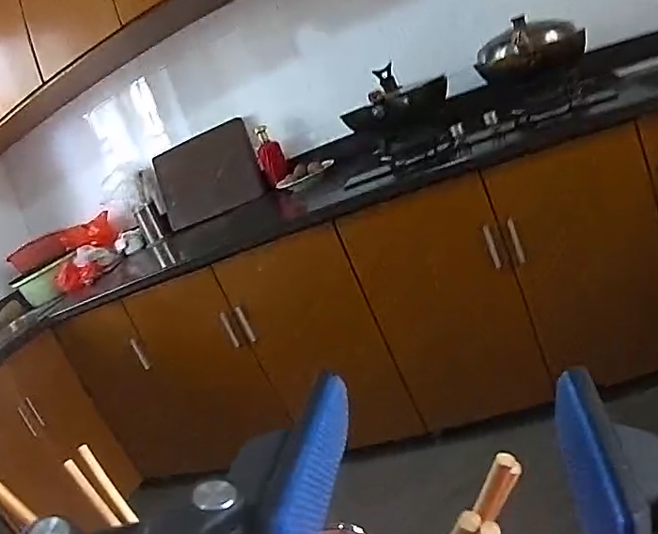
For this photo, is point (373,262) or point (173,316) closer to the camera?
Point (373,262).

in the picture how much farther away point (231,341) is than point (620,89)
In m, please.
Around 0.4 m.

Camera-to-point (641,396) range? In m, please.
Around 1.3 m.

What depth would a depth sensor at the camera report for point (449,237)? In m, please.
Around 1.3 m.

Need depth of point (460,500) from the camera. In m, please.
Around 1.3 m.

Q: distance between point (373,262) and point (641,396)? In m, please.
Around 0.8 m.

